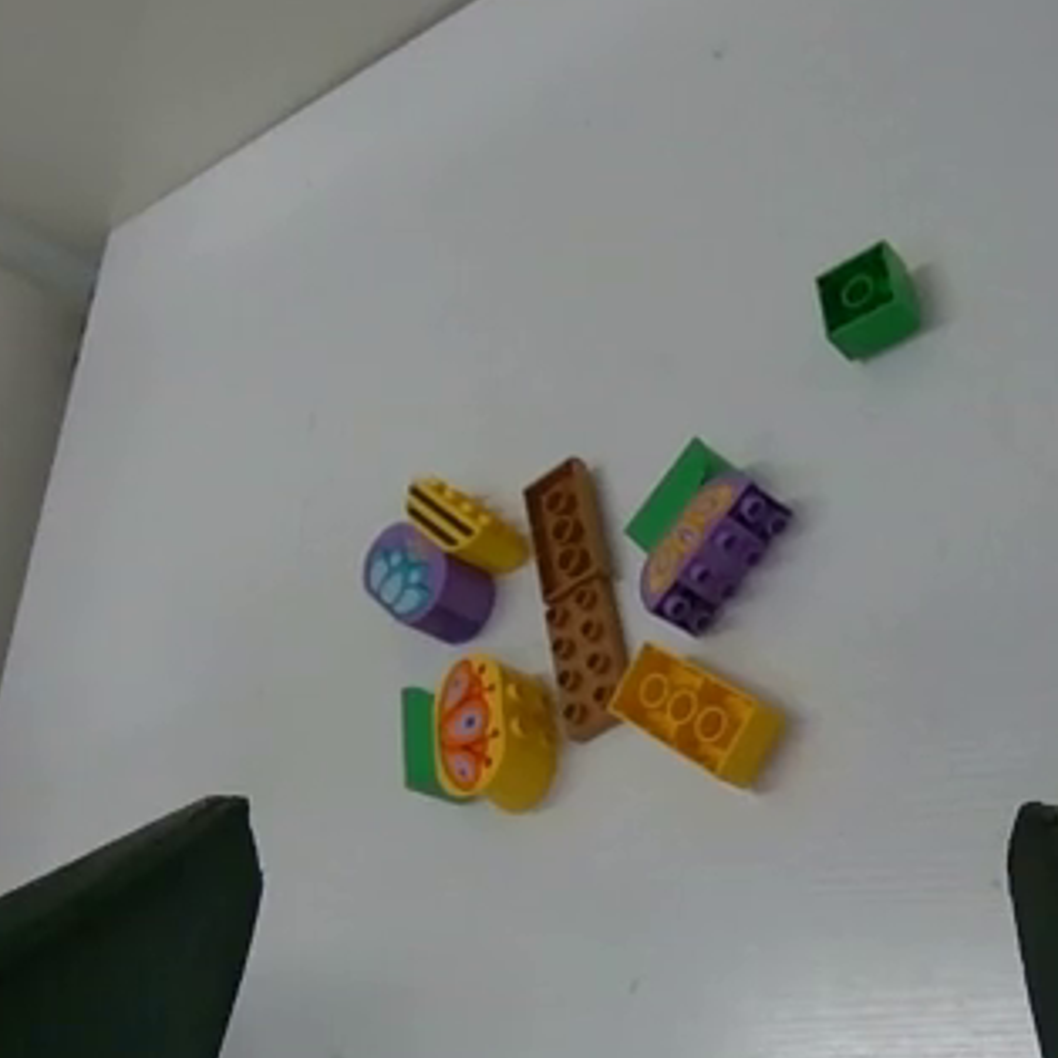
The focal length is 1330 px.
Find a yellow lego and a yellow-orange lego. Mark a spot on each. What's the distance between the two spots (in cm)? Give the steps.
Yellow lego: at (722, 726), depth ≈ 47.9 cm
Yellow-orange lego: at (496, 739), depth ≈ 53.1 cm
Difference across the image ≈ 8.9 cm
Depth difference = 53.1 − 47.9 = 5.2 cm
Distance = √(difference across the image² + depth difference²) = √(8.9² + 5.2²) = 10.3 cm
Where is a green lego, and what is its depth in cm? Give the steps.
Location: (870, 304)
Edge pixels: (825, 324), (910, 282)
Apparent size = √((910 − 825)² + (324 − 282)²) = 95 px
True size ≈ 3.8 cm
Depth = focal length × true size ÷ apparent size = 1330 × 3.8 ÷ 95 = 53.2 cm
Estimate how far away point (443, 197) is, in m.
0.739
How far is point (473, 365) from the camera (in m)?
0.670
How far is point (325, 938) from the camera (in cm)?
60.1
